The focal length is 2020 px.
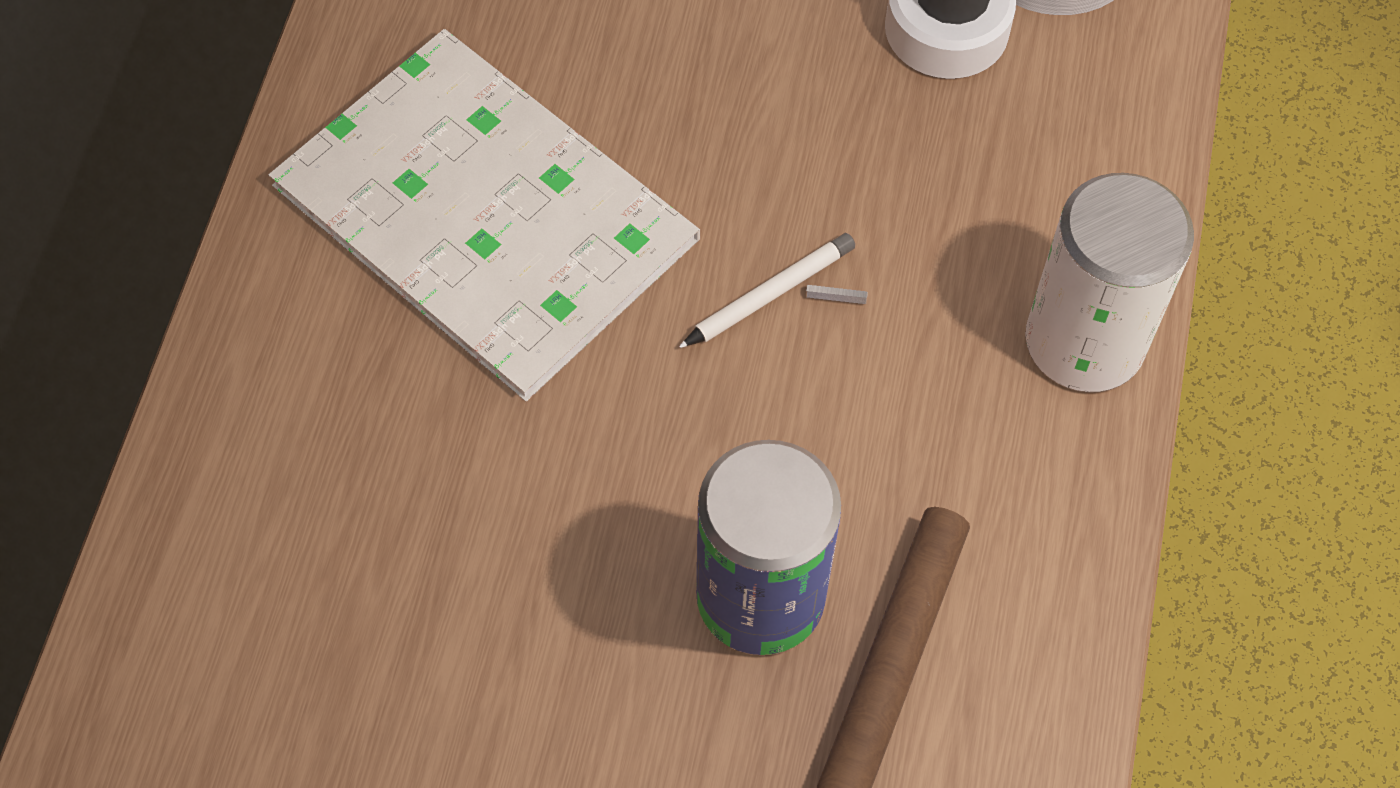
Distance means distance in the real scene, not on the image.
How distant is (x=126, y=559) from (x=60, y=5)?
1.416ft

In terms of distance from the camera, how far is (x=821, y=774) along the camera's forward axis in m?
0.98

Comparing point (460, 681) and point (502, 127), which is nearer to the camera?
point (460, 681)

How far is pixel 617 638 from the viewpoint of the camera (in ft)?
3.37

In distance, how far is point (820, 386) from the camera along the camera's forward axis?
3.586 ft

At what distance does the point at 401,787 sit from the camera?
99.1cm

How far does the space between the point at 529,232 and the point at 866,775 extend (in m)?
0.36

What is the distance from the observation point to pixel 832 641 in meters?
1.03

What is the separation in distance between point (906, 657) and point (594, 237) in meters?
0.30

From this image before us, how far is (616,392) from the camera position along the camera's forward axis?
1090 millimetres

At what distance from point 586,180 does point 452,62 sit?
11.3 centimetres

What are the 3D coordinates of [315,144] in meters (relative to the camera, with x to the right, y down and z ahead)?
(-0.218, -0.141, 1.147)

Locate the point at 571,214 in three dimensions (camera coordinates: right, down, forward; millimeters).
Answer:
(-72, -100, 1127)

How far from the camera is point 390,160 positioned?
1142 millimetres

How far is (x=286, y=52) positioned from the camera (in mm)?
1190

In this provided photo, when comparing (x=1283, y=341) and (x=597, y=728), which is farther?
(x=1283, y=341)

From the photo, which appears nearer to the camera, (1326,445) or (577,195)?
(577,195)
